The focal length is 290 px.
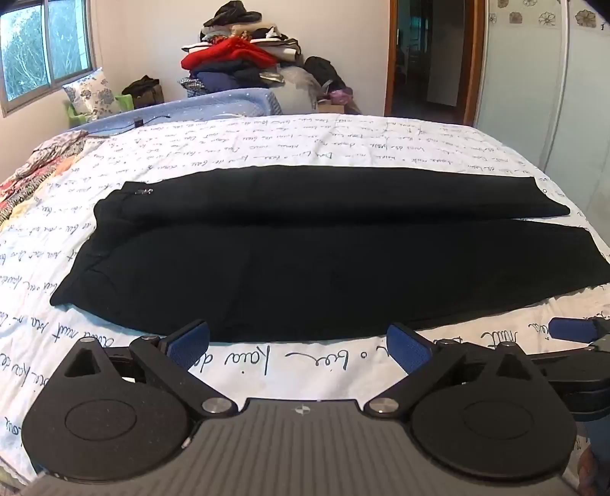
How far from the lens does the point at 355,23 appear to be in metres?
1.85

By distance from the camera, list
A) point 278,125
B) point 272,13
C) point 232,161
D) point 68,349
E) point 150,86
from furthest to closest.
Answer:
1. point 150,86
2. point 272,13
3. point 278,125
4. point 232,161
5. point 68,349

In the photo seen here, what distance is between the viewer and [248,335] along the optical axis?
22.8cm

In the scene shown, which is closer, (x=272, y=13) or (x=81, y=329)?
(x=81, y=329)

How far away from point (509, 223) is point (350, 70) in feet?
7.99

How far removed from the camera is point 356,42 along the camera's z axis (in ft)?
6.45

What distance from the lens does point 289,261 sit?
0.29m

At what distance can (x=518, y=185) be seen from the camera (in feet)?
1.36

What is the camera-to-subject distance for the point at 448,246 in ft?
0.98

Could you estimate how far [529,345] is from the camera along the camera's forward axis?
0.640ft

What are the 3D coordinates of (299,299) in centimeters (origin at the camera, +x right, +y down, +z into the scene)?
(-0.2, 3.8, 25.4)

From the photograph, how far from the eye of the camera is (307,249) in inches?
12.06

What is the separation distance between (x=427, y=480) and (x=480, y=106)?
1.81 meters

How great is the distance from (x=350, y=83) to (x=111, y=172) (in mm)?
2358

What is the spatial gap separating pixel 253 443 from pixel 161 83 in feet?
10.57

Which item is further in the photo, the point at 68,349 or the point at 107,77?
the point at 107,77

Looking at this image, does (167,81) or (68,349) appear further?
(167,81)

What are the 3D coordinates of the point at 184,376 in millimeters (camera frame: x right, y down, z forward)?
(-34, 34, 73)

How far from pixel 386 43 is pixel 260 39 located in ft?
3.73

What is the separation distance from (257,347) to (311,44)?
8.686ft

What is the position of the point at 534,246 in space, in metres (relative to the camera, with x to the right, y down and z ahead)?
(0.321, -0.014, 0.297)

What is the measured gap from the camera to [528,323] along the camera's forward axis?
0.21 m

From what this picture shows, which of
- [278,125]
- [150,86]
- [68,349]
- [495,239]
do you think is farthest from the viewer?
[150,86]
